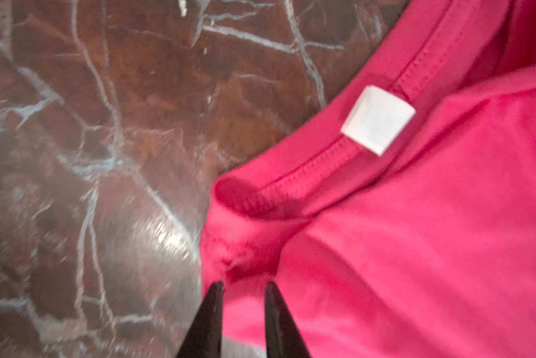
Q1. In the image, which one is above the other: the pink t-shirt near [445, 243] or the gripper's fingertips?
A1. the pink t-shirt near [445, 243]

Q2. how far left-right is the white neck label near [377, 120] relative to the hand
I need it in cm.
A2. 6.5 right

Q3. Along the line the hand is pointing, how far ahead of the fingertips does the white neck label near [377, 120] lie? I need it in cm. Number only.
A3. 5.0

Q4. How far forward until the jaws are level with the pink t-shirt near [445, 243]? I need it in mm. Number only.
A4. 32

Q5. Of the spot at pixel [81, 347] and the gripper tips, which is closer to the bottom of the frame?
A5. the spot at pixel [81, 347]

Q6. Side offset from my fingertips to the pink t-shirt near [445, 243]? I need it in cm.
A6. 10.5 right

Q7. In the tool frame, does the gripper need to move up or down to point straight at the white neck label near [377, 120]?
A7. up

